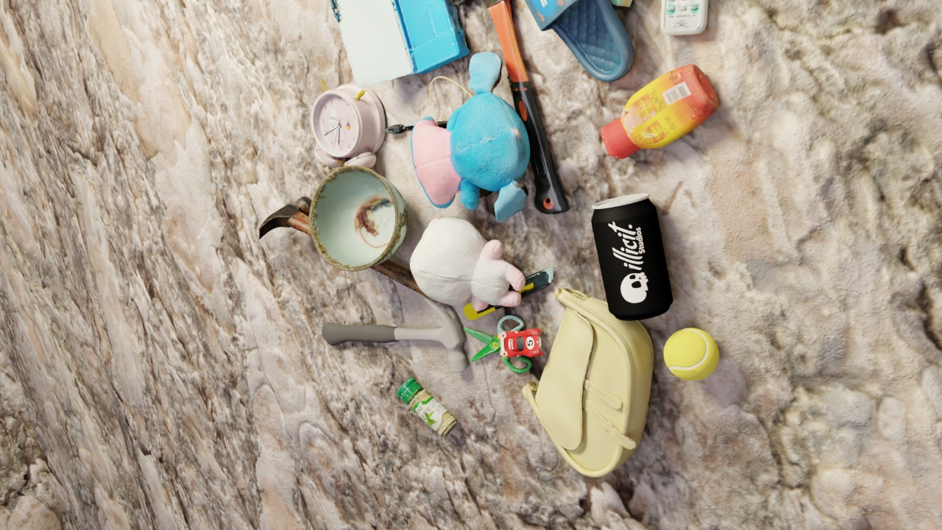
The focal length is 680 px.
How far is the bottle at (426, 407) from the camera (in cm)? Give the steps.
Edges: (402, 384), (450, 430)
Actual span ≈ 11.2 cm
Span in the image = sqrt((450 - 402)^2 + (430 - 384)^2) = 66 px
Depth = focal length * actual span / span in the image = 680 * 11.2 / 66 = 115.4 cm
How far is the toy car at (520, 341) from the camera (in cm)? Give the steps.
Edges: (500, 342), (540, 342)
Actual span ≈ 5.8 cm
Span in the image = 540 - 500 = 40 px
Depth = focal length * actual span / span in the image = 680 * 5.8 / 40 = 98.6 cm
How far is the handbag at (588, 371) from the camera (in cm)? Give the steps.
Edges: (638, 321), (587, 476)
Actual span ≈ 22.3 cm
Span in the image = sqrt((638 - 587)^2 + (476 - 321)^2) = 163 px
Depth = focal length * actual span / span in the image = 680 * 22.3 / 163 = 93.0 cm
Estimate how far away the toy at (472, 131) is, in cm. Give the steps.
Edges: (497, 54), (498, 221)
Actual span ≈ 22.2 cm
Span in the image = sqrt((498 - 497)^2 + (221 - 54)^2) = 167 px
Depth = focal length * actual span / span in the image = 680 * 22.2 / 167 = 90.4 cm
